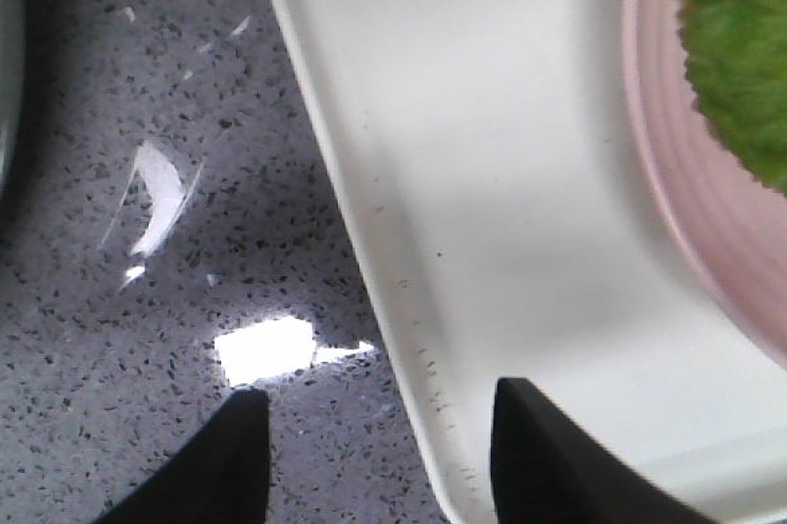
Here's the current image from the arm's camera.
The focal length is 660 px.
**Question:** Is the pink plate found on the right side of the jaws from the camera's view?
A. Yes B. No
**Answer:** A

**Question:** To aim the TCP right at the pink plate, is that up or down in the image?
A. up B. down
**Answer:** A

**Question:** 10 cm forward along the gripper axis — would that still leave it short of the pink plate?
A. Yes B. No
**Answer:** B

